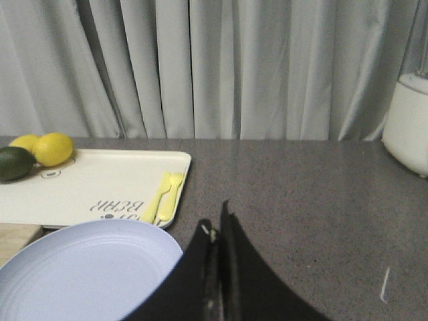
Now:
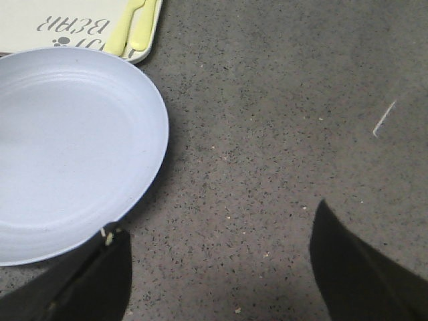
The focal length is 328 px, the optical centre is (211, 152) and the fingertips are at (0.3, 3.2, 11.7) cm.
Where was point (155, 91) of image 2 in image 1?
[177, 246]
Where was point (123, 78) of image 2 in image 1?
[153, 239]
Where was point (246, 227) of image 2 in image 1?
out of view
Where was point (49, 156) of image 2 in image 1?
[92, 300]
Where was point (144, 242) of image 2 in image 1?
out of view
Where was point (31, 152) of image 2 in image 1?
[77, 298]
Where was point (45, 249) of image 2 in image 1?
out of view
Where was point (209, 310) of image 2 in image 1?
out of view
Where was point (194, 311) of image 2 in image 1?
out of view
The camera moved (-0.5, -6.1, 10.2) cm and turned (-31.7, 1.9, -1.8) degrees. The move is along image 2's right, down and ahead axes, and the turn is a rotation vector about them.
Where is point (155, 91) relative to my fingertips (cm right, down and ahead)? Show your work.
Match in image 1: (177, 246)
Lens distortion: small
Without the rotation = (177, 246) rotated by (31.7, -1.9, 1.8) degrees = (166, 58)
Disparity in y = 58 − 91 = -33 px
Pixels from centre = 58 − 152 = -94 px
Depth = (focal length × move down − pixels from centre × move ahead) ÷ disparity = (328 × (-6.1) − (-94) × 10.2) ÷ (-33) = (-2000.8 − (-958.8)) ÷ (-33) = -1042 ÷ (-33) = 31.6 cm
Right of the camera = (x − centre x) × depth ÷ focal length = (155 − 211) × 31.6 ÷ 328 = -5.4 cm
Down from the camera = (y − centre y) × depth ÷ focal length = (91 − 152) × 31.6 ÷ 328 = -5.9 cm
From the fingertips = (right, down, depth) − fingertips = (-5.4, -5.9, 31.6) − (0.3, 3.2, 11.7) = (-5.7, -9.1, 19.9) cm
Between the fingers? no
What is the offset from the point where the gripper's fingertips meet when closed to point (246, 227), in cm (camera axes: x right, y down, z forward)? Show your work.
Match in image 1: out of view, so can't triangulate
Estimated depth ≈ 28.1 cm
Right of the camera ≈ 2.9 cm
Down from the camera ≈ 6.3 cm
From the fingertips = (right, down, depth) − fingertips = (2.9, 6.3, 28.1) − (0.3, 3.2, 11.7) = (2.6, 3.1, 16.4) cm
Between the fingers? no
